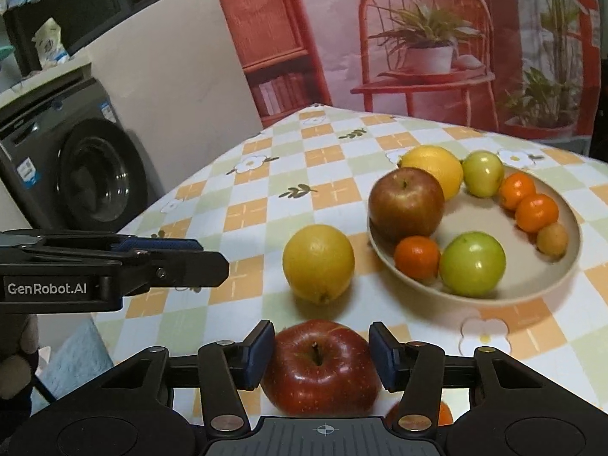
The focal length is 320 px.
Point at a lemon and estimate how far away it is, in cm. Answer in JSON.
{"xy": [318, 259], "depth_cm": 22.6}
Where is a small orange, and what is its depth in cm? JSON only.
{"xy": [536, 211], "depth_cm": 22.9}
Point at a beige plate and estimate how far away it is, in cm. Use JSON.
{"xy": [532, 273], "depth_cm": 21.7}
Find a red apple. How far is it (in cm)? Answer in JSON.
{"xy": [320, 371], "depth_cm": 12.4}
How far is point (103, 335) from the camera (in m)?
0.284
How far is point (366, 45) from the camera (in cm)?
73.1
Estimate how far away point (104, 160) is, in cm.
100.2
